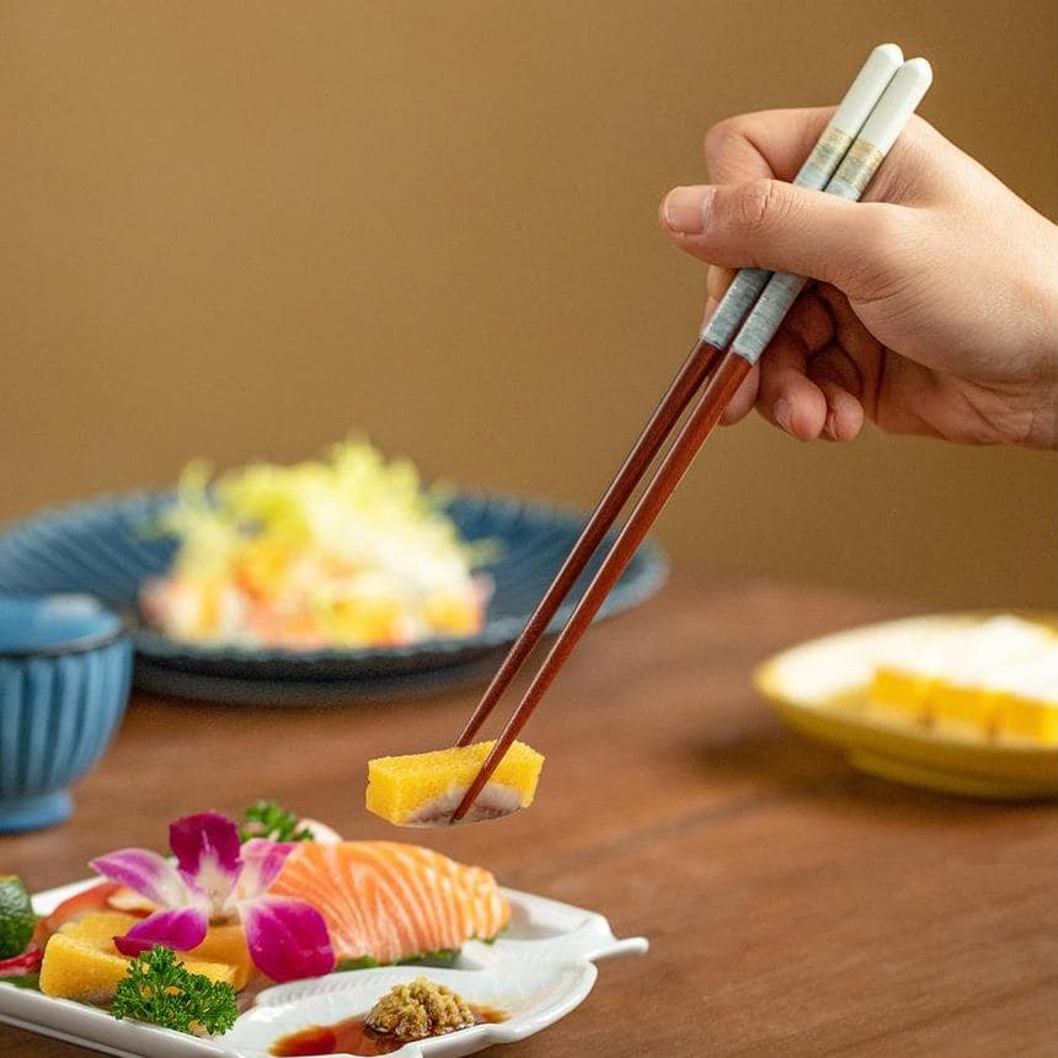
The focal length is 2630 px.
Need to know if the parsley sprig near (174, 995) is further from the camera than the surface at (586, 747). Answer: No.
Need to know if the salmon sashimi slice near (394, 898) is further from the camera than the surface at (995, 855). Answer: No.
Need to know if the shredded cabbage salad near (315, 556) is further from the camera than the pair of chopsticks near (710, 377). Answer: Yes.
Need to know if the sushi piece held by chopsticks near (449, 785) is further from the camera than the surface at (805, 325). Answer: No.
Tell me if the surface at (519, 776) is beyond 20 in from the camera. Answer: Yes.
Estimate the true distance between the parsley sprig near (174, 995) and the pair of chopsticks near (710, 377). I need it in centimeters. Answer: 21.2 cm.
